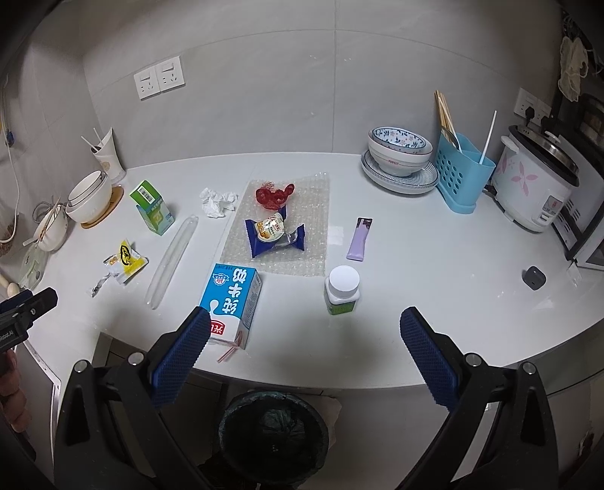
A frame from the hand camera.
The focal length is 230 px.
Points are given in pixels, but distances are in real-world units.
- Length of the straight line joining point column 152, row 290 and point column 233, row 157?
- Approximately 42.7 centimeters
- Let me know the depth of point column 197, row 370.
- Approximately 26.3 centimeters
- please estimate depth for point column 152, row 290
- Approximately 33.8 centimeters
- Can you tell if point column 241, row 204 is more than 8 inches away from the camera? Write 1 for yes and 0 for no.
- 1
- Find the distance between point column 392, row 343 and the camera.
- Approximately 28.3 centimeters
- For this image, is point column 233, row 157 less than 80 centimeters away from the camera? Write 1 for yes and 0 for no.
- 1
